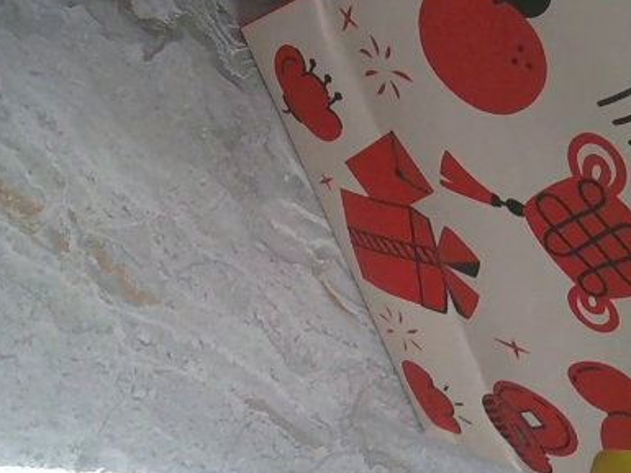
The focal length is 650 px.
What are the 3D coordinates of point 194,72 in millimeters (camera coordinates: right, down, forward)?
(-46, -62, 239)

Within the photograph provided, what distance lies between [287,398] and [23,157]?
0.145 meters

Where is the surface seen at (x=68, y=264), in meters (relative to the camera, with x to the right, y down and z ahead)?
(-0.086, 0.010, 0.217)

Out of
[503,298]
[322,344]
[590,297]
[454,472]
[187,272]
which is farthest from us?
[454,472]

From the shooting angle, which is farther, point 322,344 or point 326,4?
point 322,344

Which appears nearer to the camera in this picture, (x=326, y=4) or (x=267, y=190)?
(x=326, y=4)

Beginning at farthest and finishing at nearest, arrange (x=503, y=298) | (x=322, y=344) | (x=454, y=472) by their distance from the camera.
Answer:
(x=454, y=472) → (x=322, y=344) → (x=503, y=298)

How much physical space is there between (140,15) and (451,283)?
147mm

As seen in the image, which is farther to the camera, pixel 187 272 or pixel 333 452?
pixel 333 452

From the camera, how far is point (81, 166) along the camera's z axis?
0.217 meters

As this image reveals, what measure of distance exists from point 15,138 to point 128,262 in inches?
2.29

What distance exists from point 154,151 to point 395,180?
88 mm

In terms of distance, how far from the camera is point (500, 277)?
0.215 meters

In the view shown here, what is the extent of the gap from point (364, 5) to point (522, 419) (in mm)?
160

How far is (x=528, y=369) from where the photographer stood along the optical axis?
22.9 cm

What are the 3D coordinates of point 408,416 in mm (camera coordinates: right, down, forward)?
(45, 87, 315)

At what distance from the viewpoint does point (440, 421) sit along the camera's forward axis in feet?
0.981

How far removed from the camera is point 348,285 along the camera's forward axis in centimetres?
28.8

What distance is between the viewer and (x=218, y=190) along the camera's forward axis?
24.9 centimetres

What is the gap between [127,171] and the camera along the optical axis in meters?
0.227

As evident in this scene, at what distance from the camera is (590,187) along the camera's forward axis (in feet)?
0.564

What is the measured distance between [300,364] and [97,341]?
9.0 centimetres

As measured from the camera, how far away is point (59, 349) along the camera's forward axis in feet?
0.712
